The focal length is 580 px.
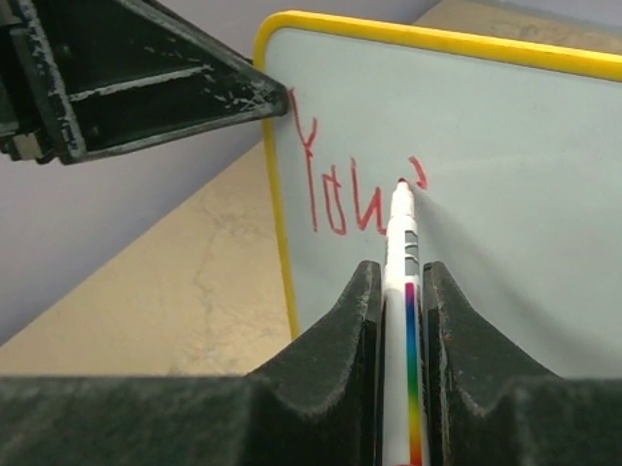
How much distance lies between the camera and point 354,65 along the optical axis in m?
0.216

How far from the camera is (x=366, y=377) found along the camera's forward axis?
91 mm

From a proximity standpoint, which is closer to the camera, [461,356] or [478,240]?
[461,356]

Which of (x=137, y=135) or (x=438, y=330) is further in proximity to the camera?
(x=137, y=135)

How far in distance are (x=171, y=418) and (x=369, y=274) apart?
0.346 ft

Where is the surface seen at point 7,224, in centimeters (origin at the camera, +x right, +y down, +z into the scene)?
(-27.8, -0.9, 59.1)

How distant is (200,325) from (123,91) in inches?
12.49

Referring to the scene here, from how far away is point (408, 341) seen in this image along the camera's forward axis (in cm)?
11.8

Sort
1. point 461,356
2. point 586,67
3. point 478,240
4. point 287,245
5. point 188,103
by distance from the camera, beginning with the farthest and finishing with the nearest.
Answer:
1. point 287,245
2. point 188,103
3. point 478,240
4. point 586,67
5. point 461,356

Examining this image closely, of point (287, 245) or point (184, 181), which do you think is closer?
point (287, 245)

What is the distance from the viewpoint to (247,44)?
63.9cm

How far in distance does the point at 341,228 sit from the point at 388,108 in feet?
0.220

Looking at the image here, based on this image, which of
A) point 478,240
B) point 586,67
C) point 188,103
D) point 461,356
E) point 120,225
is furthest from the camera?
point 120,225

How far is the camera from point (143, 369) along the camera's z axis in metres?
0.515

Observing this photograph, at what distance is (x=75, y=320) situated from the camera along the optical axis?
59.1 centimetres

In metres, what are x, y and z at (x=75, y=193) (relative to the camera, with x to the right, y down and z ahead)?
(-0.228, -0.039, 0.613)

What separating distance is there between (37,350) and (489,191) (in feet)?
1.685

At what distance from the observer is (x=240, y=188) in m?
0.625

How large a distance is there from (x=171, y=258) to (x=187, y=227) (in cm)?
4.1

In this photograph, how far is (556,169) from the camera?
168 mm

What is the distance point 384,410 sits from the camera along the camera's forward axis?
107mm

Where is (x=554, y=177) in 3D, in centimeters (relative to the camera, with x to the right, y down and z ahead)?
(7.5, -1.7, 16.9)

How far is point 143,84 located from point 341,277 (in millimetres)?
118
